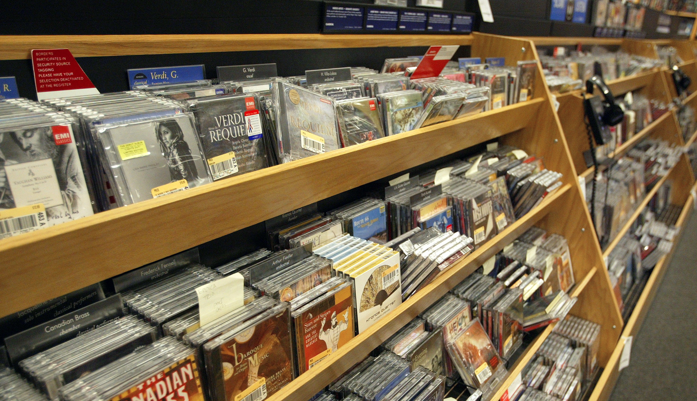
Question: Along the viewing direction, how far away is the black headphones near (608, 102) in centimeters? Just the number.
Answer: 167.8

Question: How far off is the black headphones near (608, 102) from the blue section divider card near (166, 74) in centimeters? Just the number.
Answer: 135.0

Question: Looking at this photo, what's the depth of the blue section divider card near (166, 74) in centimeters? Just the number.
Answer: 90.0

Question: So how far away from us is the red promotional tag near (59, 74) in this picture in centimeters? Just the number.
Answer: 80.3

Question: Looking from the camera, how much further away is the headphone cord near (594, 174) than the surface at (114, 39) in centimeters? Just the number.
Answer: 87.5

